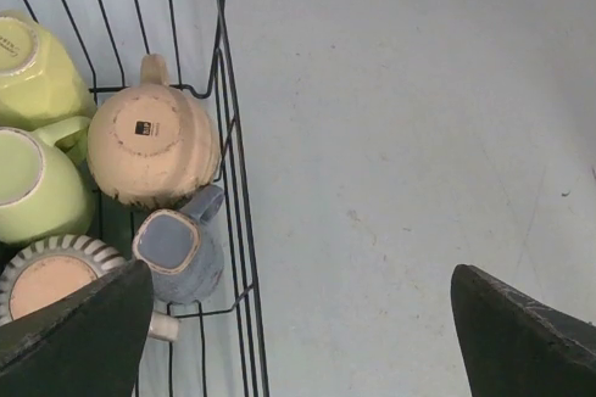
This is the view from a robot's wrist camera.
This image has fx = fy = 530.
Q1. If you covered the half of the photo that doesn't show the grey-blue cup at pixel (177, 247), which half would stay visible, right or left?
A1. left

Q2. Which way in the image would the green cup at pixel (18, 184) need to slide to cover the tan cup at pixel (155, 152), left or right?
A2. right

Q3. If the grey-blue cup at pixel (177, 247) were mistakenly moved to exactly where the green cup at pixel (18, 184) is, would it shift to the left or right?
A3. left

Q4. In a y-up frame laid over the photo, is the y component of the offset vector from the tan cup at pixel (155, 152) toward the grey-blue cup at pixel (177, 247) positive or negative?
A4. negative

